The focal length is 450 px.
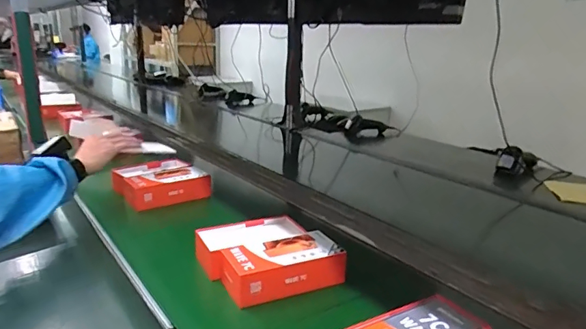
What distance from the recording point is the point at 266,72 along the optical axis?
2584 millimetres

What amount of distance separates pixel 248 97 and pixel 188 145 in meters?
1.080

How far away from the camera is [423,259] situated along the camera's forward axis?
2.631 feet

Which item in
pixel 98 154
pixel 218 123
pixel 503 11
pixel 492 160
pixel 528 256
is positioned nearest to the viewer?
pixel 98 154

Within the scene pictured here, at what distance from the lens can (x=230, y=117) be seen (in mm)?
2714

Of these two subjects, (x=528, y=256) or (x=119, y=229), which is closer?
(x=119, y=229)

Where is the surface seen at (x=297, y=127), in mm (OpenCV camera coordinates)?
(19, -158, 1965)

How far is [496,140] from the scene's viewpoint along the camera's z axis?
1.500 meters

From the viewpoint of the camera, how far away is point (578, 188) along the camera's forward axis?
1221 millimetres

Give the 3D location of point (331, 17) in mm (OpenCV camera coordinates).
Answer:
(140, -536, 1654)

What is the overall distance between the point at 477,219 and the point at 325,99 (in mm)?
1485

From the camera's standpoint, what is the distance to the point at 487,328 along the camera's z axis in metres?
0.547

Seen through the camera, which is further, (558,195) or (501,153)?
(501,153)

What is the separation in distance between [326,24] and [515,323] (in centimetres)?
132.4

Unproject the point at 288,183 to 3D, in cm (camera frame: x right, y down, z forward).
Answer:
(-1.2, 5.0, 120.9)

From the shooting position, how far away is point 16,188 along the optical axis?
766 millimetres

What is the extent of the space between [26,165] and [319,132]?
1321 millimetres

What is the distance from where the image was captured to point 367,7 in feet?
5.144

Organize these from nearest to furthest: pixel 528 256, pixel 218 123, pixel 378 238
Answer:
pixel 378 238 → pixel 528 256 → pixel 218 123

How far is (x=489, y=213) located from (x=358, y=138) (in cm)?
70.9

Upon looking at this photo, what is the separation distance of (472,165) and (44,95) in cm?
207.8

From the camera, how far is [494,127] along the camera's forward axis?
4.702 ft

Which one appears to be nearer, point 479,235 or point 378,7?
point 479,235
